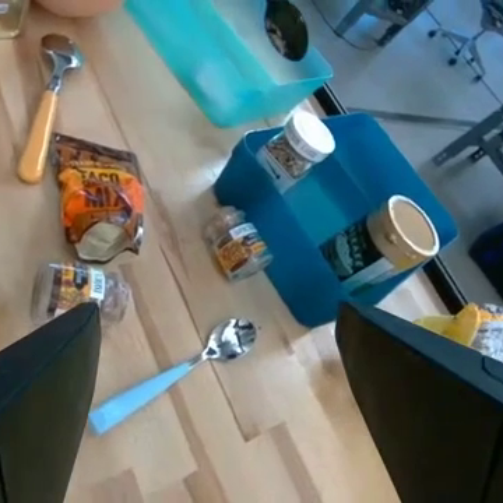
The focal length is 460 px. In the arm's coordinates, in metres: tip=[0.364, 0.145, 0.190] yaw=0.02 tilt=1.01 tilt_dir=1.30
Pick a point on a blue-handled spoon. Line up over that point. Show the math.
Blue-handled spoon: at (166, 377)
Spot straight below the gripper: (58, 457)
Error right in the picture ≈ 0.066 m
Error up in the picture ≈ 0.057 m
Picture right, in the arm's axes = (cos(yaw), sin(yaw)) = (cos(0.02), sin(0.02)) = (1.000, 0.020)
Picture up, in the arm's axes = (-sin(yaw), cos(yaw)) = (-0.020, 1.000)
Move = error right × picture right + error up × picture up = 0.066 × (1.000, 0.020) + 0.057 × (-0.020, 1.000) = (0.065, 0.058) m
Goal = tip + move = (0.364, 0.145) + (0.065, 0.058) = (0.429, 0.203) m
Length of the move = √(0.065² + 0.058²) = 0.087 m
Lined up to begin with (within 0.02 m)? 0.087 ≥ 0.02, so no
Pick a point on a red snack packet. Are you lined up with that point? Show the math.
Red snack packet: at (97, 203)
Spot straight below the gripper: (58, 457)
Error right in the picture ≈ -0.003 m
Error up in the picture ≈ 0.173 m
Picture right, in the arm's axes = (cos(yaw), sin(yaw)) = (cos(0.02), sin(0.02)) = (1.000, 0.020)
Picture up, in the arm's axes = (-sin(yaw), cos(yaw)) = (-0.020, 1.000)
Move = error right × picture right + error up × picture up = -0.003 × (1.000, 0.020) + 0.173 × (-0.020, 1.000) = (-0.006, 0.173) m
Goal = tip + move = (0.364, 0.145) + (-0.006, 0.173) = (0.358, 0.318) m
Length of the move = √((-0.006)² + 0.173²) = 0.173 m
Lined up (within 0.02 m)? 0.173 ≥ 0.02, so no
